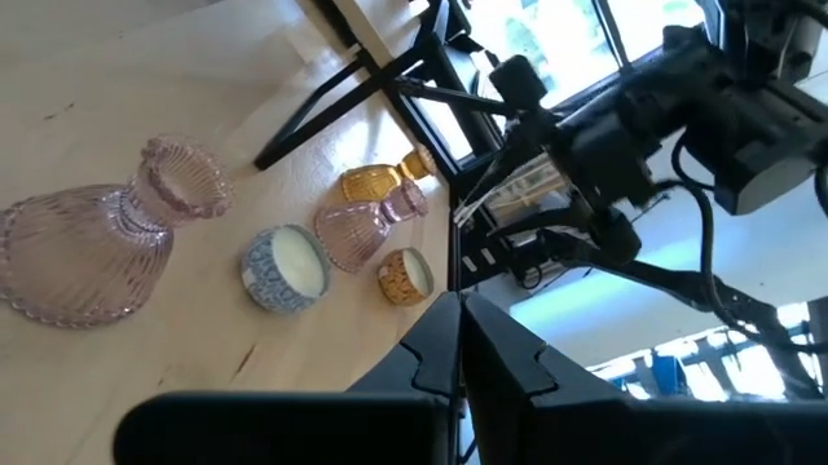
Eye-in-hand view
In which direction and by how much should the end effector translate sideways to align with the blue-patterned cup holder at (286, 266)? Reply in plain English. -> About 98 mm left.
In the direction the gripper is pointing, how far off is the blue-patterned cup holder at (286, 266)? Reply in plain English. -> 157 mm along the approach axis.
